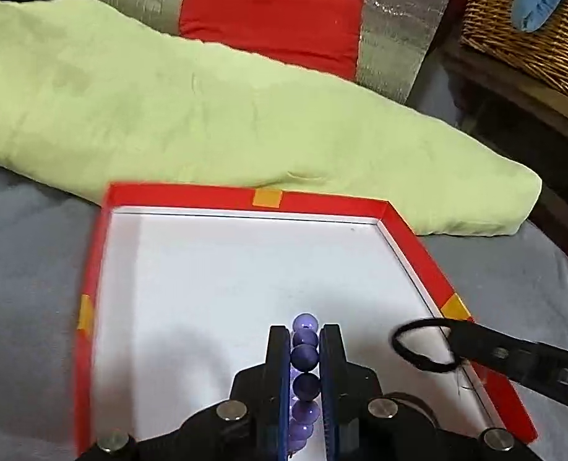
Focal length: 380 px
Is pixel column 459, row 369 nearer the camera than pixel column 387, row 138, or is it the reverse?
Pixel column 459, row 369 is in front.
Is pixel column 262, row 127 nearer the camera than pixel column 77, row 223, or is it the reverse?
Pixel column 77, row 223 is in front.
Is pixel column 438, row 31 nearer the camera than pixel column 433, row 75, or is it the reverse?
Pixel column 438, row 31 is in front.
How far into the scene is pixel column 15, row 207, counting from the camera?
Roughly 0.263 meters from the viewpoint.
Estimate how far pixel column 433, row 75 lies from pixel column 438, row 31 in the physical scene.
Approximately 0.151 meters.
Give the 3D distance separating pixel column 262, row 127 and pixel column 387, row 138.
roughly 0.163 meters
